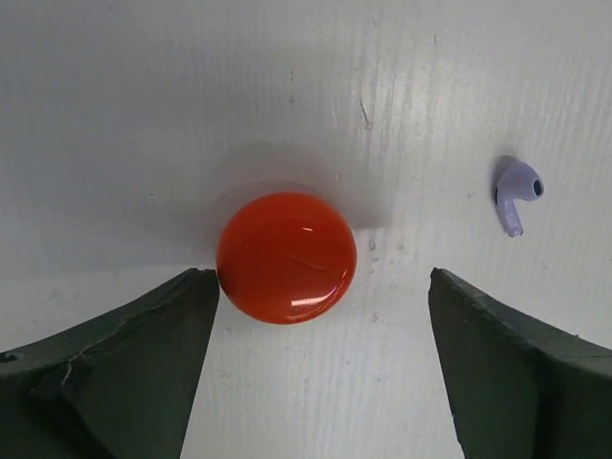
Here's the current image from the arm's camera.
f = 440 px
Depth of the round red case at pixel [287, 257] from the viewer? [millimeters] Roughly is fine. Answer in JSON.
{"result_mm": 145}
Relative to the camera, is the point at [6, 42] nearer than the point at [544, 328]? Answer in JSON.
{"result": false}
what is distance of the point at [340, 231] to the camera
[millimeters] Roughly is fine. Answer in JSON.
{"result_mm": 148}
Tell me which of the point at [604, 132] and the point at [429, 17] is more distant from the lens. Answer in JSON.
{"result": "point at [604, 132]"}
